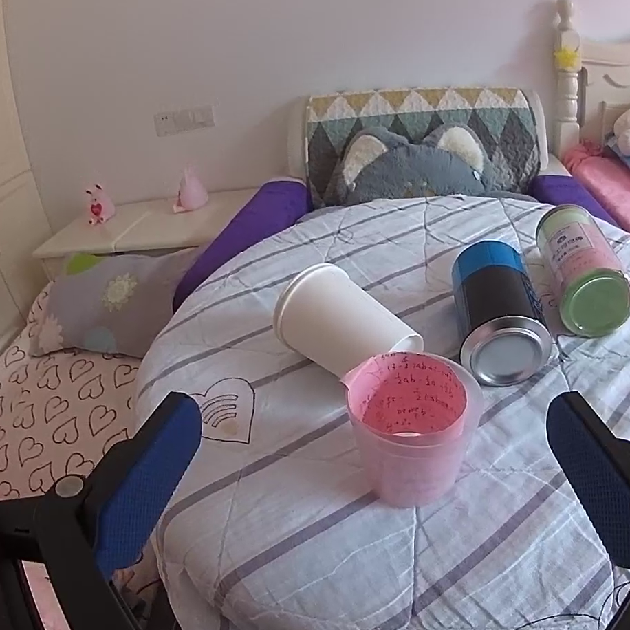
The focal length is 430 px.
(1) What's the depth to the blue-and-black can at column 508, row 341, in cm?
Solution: Seen from the camera, the blue-and-black can at column 508, row 341 lies at a depth of 26.8 centimetres.
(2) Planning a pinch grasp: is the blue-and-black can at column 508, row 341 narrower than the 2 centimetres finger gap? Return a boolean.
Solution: false
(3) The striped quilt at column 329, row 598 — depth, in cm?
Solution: From the lens, the striped quilt at column 329, row 598 is about 16.8 centimetres away.
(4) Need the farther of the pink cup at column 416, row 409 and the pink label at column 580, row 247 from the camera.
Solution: As for the pink cup at column 416, row 409 and the pink label at column 580, row 247, the farther away is the pink label.
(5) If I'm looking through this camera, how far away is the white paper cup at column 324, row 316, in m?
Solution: In camera coordinates, the white paper cup at column 324, row 316 has a depth of 0.291 metres.
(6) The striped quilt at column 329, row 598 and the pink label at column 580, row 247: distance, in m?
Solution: The striped quilt at column 329, row 598 and the pink label at column 580, row 247 sit about 0.313 metres from each other.
